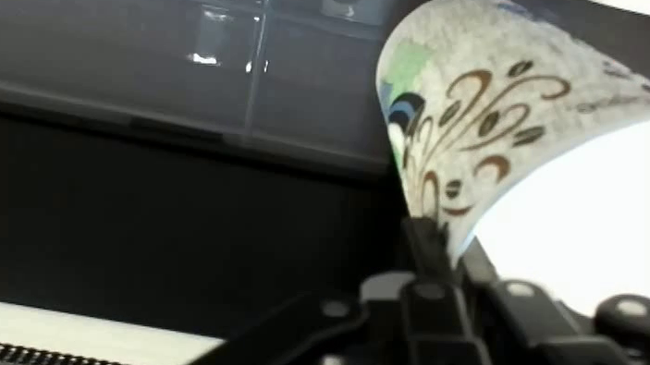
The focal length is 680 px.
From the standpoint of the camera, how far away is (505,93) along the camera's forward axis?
160 millimetres

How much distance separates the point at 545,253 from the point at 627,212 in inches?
1.08

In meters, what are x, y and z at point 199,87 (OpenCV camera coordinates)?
(-0.106, -0.080, 0.570)

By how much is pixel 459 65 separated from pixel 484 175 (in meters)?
0.04

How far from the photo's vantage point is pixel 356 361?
0.12m

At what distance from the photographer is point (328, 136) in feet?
1.94

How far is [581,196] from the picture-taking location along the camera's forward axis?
20.6cm

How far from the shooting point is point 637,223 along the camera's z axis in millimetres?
195

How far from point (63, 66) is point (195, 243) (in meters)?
0.25

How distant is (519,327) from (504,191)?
0.04 meters

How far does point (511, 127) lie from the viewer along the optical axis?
0.15m

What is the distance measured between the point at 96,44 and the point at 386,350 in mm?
495

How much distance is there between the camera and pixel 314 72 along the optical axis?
570 millimetres

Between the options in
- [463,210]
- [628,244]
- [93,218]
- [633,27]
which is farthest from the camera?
[633,27]

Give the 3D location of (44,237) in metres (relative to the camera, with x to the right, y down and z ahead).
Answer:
(-0.150, 0.029, 0.360)

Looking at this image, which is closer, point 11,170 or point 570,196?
point 570,196

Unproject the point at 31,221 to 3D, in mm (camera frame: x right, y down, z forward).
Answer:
(-165, 22, 377)

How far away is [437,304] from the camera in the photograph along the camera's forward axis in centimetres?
12.2

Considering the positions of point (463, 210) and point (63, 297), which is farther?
point (63, 297)

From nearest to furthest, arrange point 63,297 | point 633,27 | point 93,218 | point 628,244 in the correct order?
point 628,244, point 63,297, point 93,218, point 633,27

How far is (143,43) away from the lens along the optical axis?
55.3 cm

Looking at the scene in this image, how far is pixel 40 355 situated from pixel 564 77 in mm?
247

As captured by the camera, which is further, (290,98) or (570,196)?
(290,98)
